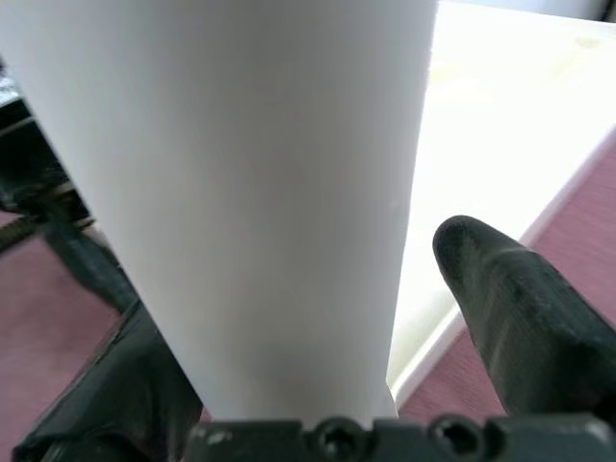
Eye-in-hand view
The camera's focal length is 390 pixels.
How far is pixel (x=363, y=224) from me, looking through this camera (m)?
The depth is 0.052 m.
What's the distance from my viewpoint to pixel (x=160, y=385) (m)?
0.063 m, roughly.
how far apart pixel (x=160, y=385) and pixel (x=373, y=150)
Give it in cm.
Around 5.0 cm.
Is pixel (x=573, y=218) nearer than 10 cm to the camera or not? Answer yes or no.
no
